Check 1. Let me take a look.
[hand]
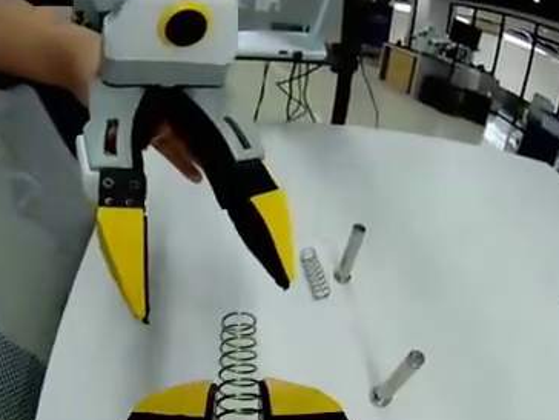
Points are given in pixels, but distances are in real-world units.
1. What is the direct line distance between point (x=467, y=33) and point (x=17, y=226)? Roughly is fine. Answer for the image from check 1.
5203 mm
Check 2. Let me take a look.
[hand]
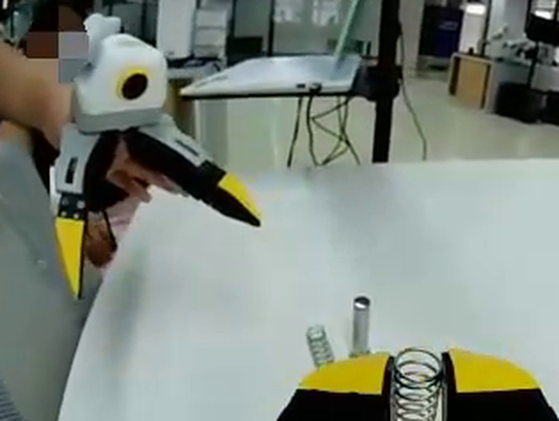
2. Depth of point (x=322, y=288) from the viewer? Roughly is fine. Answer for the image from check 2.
352 mm
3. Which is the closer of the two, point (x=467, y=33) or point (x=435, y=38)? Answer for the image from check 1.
point (x=467, y=33)
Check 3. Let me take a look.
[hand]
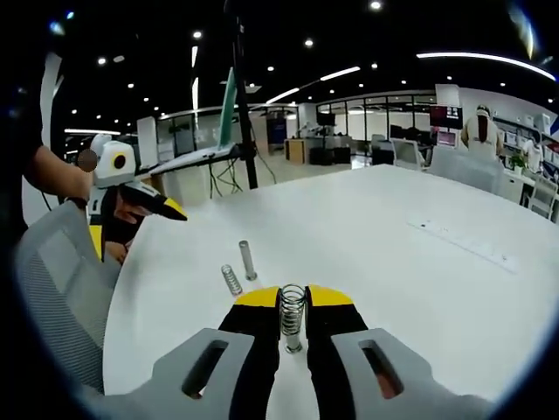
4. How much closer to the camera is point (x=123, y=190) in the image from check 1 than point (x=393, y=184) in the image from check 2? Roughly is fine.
432 mm
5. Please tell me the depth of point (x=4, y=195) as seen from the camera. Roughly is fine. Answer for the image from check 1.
203 mm
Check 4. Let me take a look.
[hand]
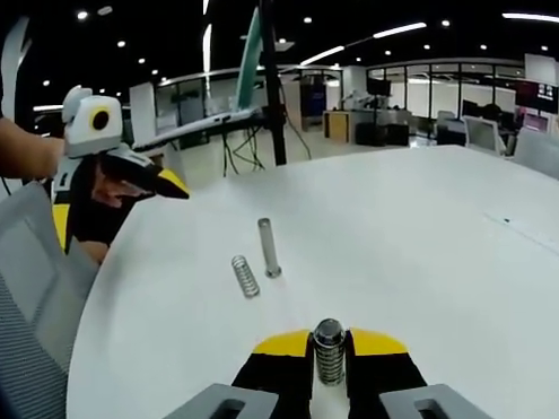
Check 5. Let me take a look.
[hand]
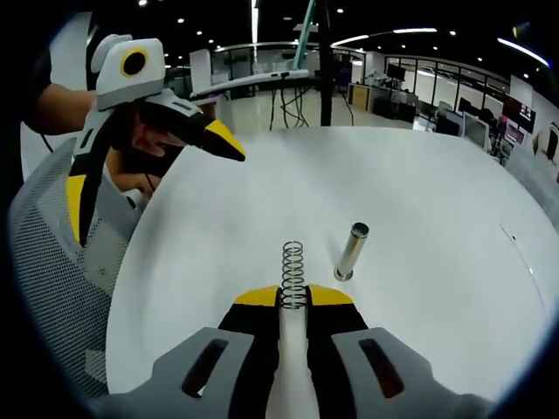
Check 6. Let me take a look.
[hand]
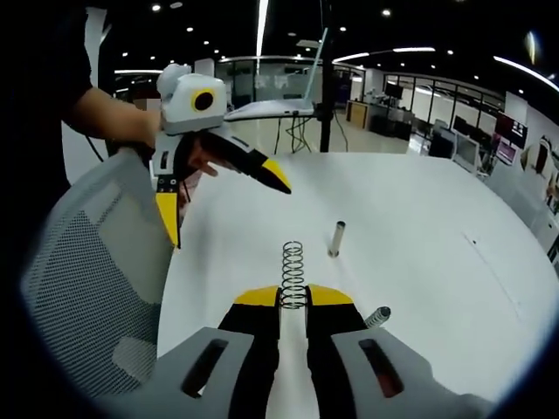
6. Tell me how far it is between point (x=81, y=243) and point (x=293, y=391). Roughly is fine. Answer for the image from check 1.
282 mm
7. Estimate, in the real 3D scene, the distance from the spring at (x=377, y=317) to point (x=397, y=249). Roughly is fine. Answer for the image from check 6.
163 mm
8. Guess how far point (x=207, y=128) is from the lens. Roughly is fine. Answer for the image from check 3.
5066 mm
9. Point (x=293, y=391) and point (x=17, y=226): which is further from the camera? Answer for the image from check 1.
point (x=17, y=226)
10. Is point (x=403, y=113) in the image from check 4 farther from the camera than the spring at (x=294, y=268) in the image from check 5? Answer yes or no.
yes
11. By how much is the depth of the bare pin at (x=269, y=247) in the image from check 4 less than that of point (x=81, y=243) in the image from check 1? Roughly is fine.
71 mm
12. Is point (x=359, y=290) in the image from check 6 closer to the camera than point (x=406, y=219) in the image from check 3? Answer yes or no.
yes
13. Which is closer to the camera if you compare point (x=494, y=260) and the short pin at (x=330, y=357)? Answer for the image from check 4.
the short pin at (x=330, y=357)
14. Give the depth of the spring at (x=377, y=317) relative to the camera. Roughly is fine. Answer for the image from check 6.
134 mm
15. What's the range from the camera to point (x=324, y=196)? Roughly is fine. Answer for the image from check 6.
383 mm
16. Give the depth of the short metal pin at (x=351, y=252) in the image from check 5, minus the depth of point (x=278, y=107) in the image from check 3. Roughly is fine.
-5162 mm
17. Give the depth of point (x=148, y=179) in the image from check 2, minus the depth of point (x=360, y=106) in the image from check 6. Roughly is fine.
-3881 mm
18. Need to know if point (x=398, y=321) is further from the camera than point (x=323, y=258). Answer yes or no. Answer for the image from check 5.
no
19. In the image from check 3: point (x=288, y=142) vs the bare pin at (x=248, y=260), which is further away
point (x=288, y=142)
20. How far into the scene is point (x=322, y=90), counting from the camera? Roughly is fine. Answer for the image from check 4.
5481 mm
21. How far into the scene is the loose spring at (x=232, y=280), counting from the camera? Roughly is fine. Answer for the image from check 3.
226 mm
